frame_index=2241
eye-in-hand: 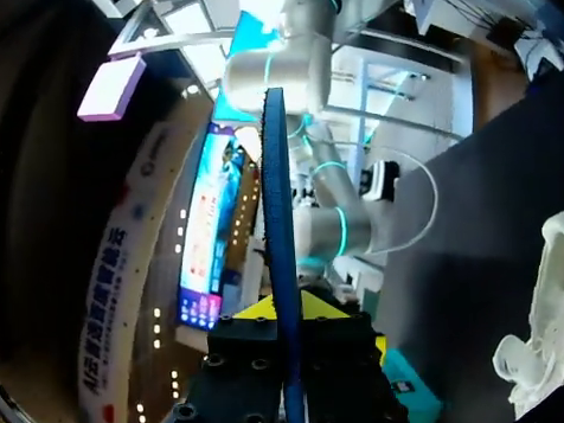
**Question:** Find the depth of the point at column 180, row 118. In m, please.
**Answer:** about 5.36 meters

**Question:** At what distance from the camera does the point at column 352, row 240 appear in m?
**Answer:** about 0.47 meters

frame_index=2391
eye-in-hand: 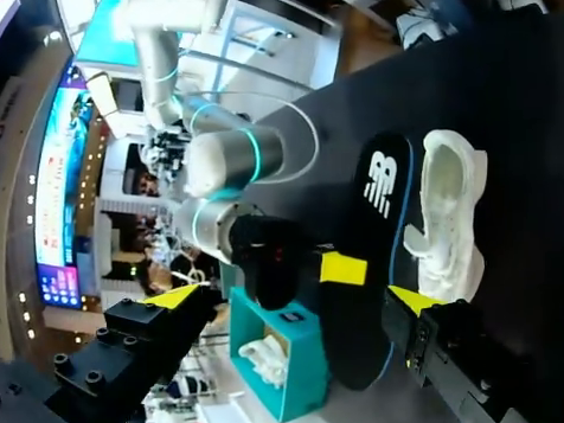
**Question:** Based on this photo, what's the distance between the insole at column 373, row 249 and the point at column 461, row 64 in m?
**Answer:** about 0.40 meters

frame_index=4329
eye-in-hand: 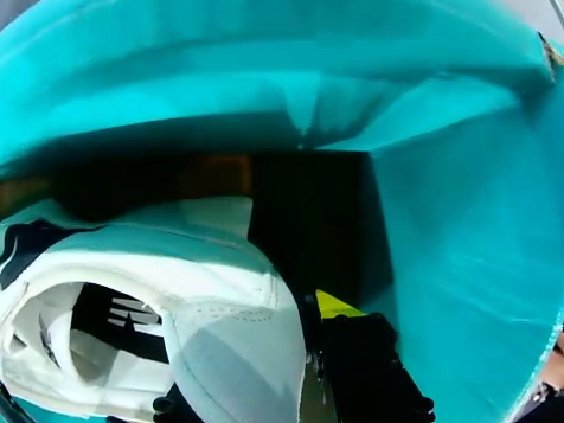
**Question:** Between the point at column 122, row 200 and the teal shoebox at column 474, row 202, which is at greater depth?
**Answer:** the point at column 122, row 200

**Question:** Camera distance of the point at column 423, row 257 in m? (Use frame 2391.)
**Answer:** about 0.23 meters

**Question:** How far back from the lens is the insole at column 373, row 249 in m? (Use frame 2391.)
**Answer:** about 0.21 meters

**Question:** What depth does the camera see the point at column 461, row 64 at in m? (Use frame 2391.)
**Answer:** about 0.31 meters

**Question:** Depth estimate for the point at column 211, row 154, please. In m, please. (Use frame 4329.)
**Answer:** about 0.14 meters

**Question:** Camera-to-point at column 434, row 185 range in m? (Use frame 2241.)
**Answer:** about 0.66 meters

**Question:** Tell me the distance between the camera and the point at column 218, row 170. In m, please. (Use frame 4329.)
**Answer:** about 0.15 meters

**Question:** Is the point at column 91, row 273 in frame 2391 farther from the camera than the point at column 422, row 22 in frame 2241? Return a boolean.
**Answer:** true

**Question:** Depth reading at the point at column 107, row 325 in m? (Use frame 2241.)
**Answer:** about 4.51 meters

